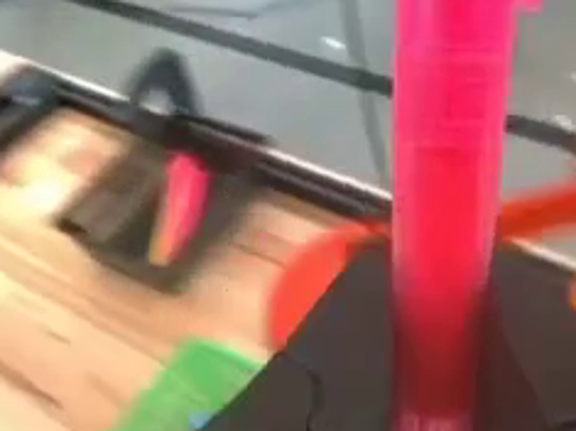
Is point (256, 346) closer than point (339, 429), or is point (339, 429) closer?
point (339, 429)

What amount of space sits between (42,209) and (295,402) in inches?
27.54

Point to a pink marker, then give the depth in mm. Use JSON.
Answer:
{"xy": [457, 25], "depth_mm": 79}

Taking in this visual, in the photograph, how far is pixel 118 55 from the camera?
2.450 metres

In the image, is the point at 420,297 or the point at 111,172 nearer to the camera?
the point at 420,297

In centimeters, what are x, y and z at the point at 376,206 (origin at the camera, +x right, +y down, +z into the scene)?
(7.2, -0.8, 63.7)

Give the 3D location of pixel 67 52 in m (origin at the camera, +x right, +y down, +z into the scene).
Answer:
(-0.690, -0.517, 2.515)

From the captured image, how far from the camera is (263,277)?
62.9cm

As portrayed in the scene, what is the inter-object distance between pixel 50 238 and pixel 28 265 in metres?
0.030

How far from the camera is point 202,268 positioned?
0.647m

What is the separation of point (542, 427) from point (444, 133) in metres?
0.032

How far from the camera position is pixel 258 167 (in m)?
0.683

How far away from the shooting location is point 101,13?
2.652 meters

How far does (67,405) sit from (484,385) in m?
0.542

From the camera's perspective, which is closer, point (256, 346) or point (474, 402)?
point (474, 402)

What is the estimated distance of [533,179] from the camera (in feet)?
5.815

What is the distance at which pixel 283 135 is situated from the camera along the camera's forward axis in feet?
6.734

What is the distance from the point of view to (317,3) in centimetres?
247.1
